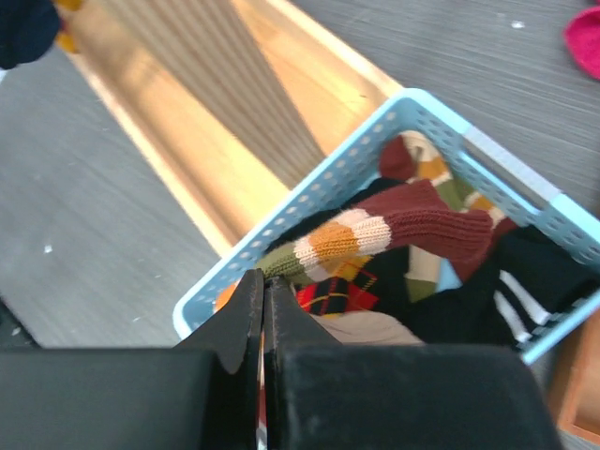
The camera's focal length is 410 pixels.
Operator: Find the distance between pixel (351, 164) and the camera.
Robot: 37.3 centimeters.
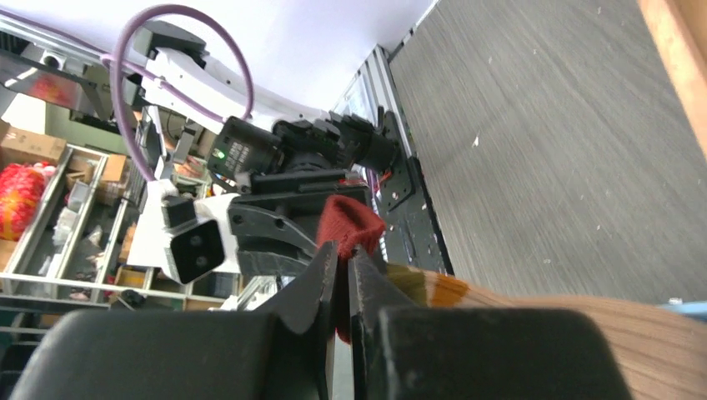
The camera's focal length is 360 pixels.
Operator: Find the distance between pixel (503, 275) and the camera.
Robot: 40.5 centimeters.
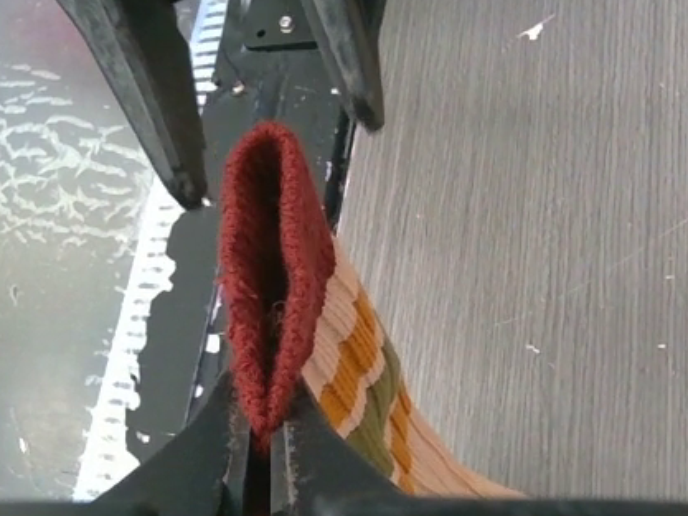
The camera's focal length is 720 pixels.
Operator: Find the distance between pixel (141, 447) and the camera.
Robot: 40.8 centimeters.
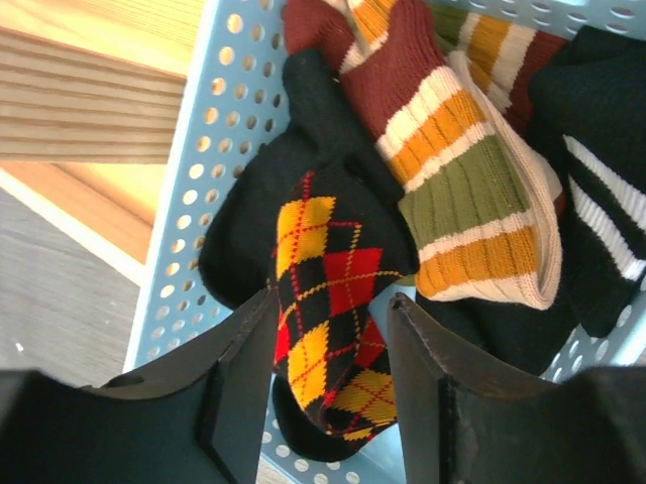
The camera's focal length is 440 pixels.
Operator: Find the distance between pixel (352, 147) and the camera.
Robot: 20.9 centimeters.
